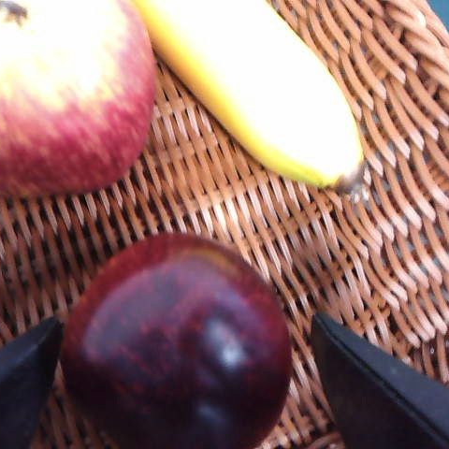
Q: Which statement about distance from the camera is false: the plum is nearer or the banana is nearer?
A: The banana is nearer
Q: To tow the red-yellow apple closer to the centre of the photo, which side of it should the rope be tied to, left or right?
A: Right
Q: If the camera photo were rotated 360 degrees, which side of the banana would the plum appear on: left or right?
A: Left
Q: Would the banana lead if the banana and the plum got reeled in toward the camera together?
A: No
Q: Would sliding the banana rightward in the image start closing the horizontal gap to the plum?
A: No
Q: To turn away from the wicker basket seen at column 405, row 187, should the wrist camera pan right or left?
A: Left
